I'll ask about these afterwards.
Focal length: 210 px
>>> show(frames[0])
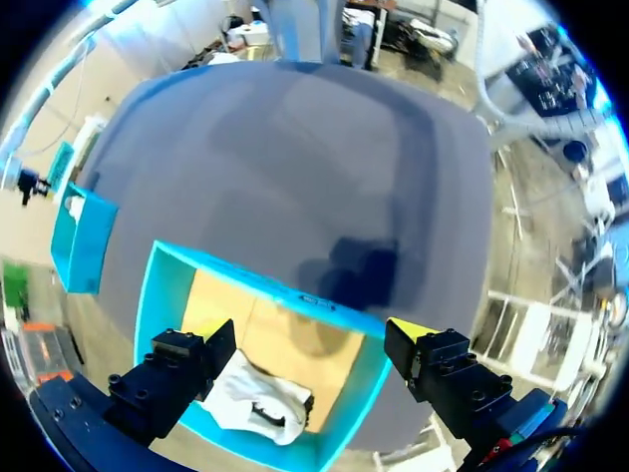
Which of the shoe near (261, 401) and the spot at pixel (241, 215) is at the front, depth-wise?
the shoe near (261, 401)
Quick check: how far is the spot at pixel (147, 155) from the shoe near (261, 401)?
roughly 28.1 in
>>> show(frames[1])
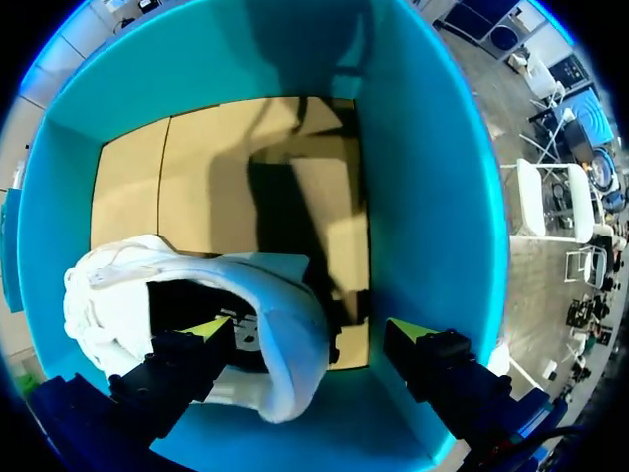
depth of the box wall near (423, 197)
roughly 3.9 in
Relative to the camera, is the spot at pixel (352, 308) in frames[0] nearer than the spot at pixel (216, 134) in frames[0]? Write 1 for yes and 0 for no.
1
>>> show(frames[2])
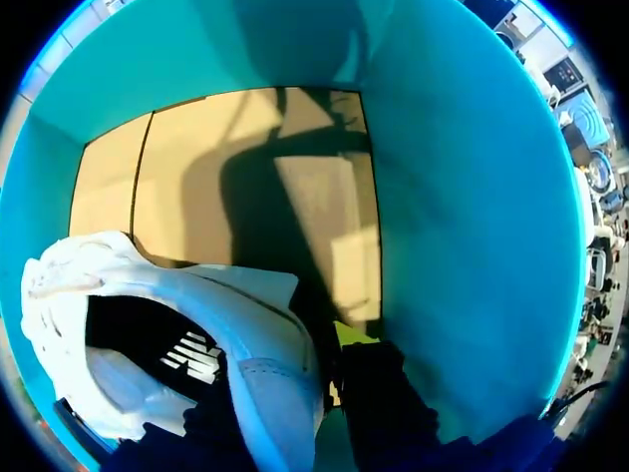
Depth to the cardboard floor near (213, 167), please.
roughly 5.8 in
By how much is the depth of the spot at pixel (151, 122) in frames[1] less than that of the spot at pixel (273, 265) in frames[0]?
8.0 in
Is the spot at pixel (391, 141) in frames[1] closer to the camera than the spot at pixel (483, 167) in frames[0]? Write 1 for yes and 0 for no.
1
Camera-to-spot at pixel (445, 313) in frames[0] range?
roughly 13.4 in
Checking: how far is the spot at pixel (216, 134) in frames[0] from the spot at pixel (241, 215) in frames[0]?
roughly 9.8 in
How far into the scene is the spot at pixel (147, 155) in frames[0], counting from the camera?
roughly 18.6 in
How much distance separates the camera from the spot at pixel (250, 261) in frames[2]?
roughly 5.6 in
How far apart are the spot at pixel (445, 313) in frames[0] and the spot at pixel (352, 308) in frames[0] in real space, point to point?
roughly 7.6 in
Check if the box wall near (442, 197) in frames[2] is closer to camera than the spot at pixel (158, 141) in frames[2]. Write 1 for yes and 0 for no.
1
